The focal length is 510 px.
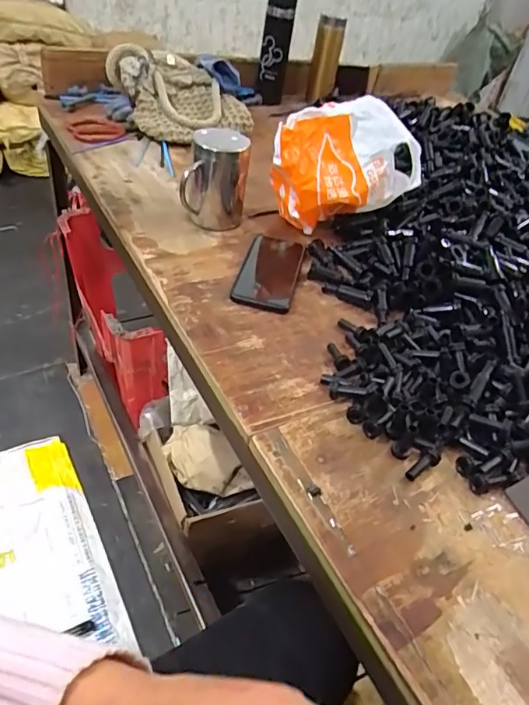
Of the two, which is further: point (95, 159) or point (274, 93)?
point (274, 93)

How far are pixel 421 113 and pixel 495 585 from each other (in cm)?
93.6

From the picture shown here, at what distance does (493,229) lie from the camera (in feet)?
2.35

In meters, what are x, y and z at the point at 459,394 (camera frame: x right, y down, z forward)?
(0.196, 0.043, 0.508)

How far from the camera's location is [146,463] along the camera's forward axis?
1.09m

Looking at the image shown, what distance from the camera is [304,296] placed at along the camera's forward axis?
64.3 centimetres

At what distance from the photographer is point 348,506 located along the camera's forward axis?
43.0cm

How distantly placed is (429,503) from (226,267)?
0.38 m

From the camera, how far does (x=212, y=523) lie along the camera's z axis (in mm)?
961

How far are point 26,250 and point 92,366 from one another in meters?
0.63

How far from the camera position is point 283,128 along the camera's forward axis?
0.65 metres

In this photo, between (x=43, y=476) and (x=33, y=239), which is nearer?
(x=43, y=476)

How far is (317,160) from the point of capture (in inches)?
26.24

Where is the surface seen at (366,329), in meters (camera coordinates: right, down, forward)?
(0.118, -0.027, 0.586)

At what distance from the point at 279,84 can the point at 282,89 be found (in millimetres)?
14

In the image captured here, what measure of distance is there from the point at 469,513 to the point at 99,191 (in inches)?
25.75

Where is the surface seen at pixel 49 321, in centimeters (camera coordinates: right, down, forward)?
(-63.3, -9.0, 148.8)

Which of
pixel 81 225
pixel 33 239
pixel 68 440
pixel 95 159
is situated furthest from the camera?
pixel 33 239

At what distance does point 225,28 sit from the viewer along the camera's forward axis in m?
2.40

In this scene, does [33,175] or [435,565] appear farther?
[33,175]

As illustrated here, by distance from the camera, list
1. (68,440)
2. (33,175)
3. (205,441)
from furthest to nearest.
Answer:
(33,175)
(68,440)
(205,441)

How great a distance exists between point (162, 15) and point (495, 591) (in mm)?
2519

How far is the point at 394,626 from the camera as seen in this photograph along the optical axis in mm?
363
